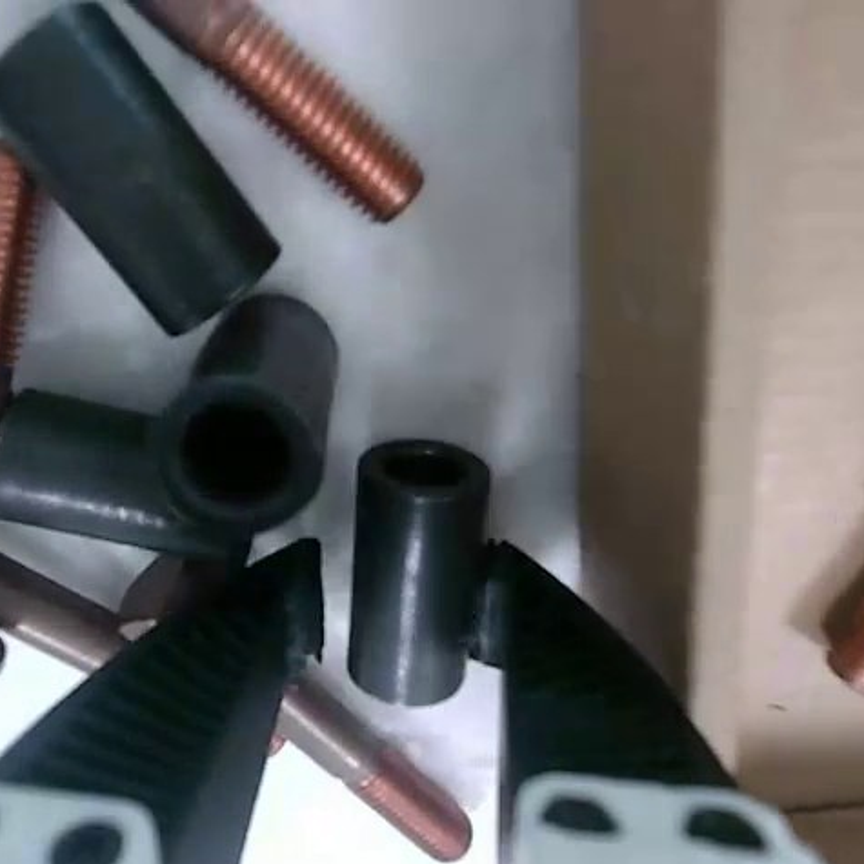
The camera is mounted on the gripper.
Check whether the black sleeve measures more than 3 centimetres from side to side.
A: No
B: Yes

A

The black sleeve — how long is it?
A: 3.6 centimetres
B: 7.9 centimetres

A

How far away from the viewer does the black sleeve sit?
A: 4.8 centimetres
B: 10.6 centimetres

B

